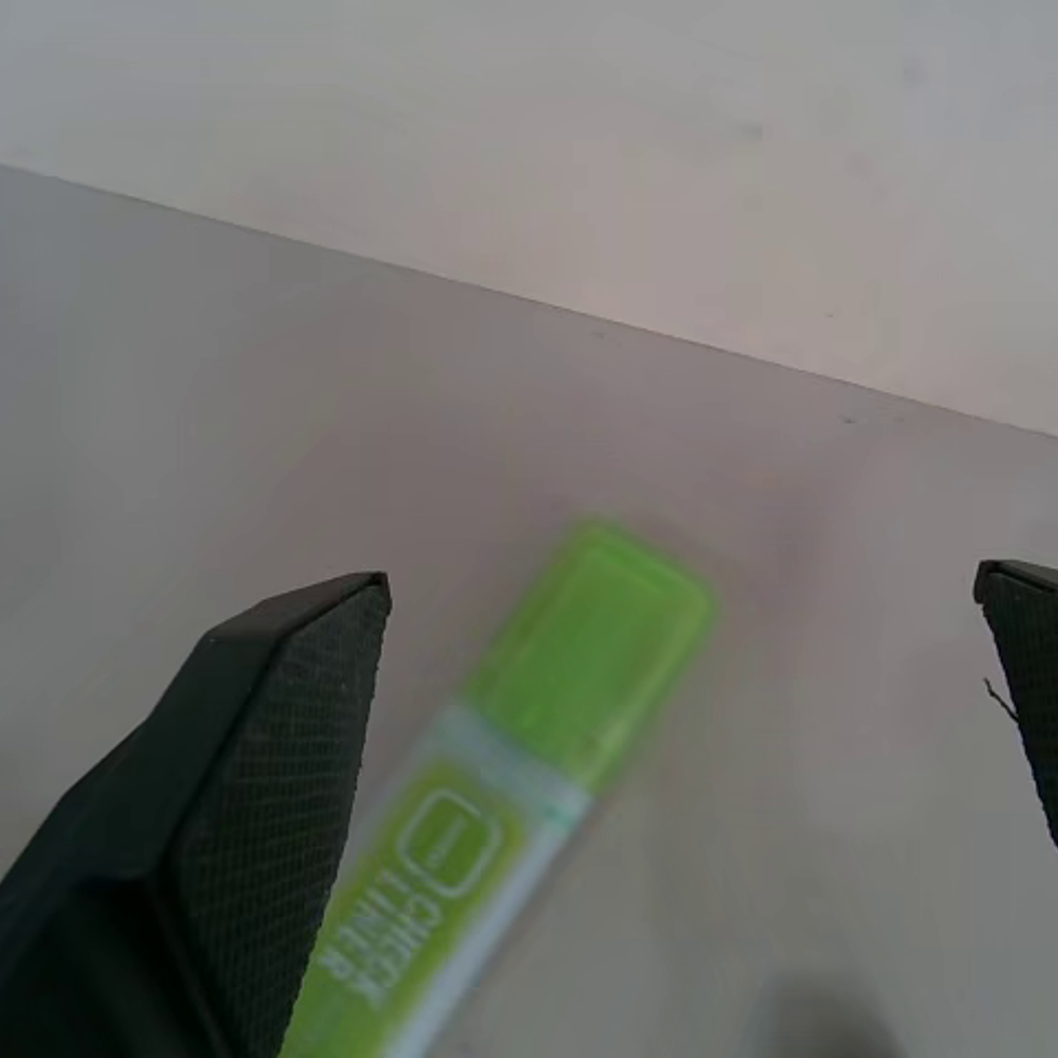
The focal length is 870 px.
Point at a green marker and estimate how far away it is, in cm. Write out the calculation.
Location: (505, 772)
Edge pixels: (408, 762), (552, 860)
Size in the image = √((552 - 408)² + (860 - 762)²) = 174 px
Real size ≈ 2.9 cm
Depth = focal length · real size / size in the image = 870 · 2.9 / 174 = 14.5 cm
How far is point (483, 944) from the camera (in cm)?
13.8
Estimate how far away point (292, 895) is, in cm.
7.2
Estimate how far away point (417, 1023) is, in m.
0.134
